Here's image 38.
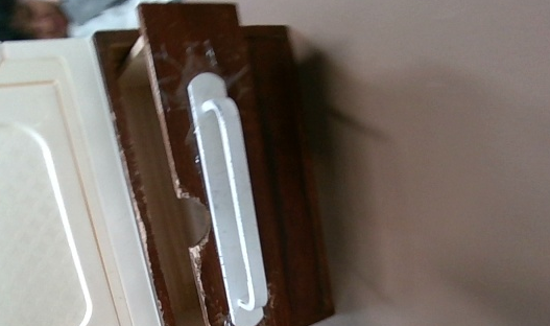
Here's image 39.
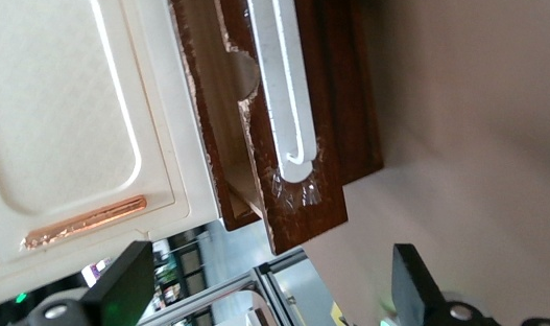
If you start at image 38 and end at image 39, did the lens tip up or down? down
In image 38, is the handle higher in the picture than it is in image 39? no
